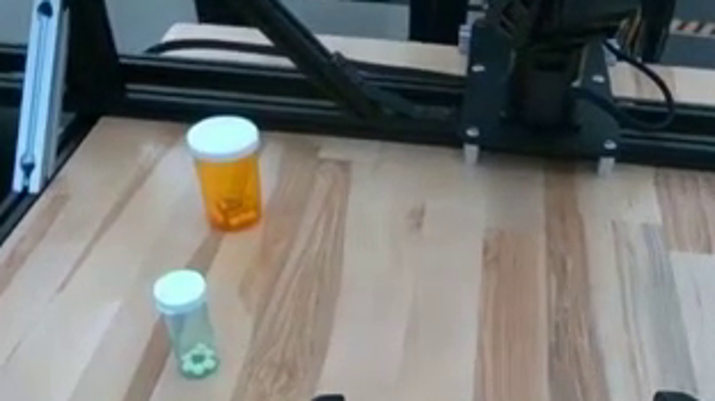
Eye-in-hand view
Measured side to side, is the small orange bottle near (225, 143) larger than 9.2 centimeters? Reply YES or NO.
NO
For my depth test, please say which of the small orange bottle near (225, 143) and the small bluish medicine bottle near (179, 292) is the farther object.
the small orange bottle
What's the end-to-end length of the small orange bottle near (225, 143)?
~7.6 centimeters
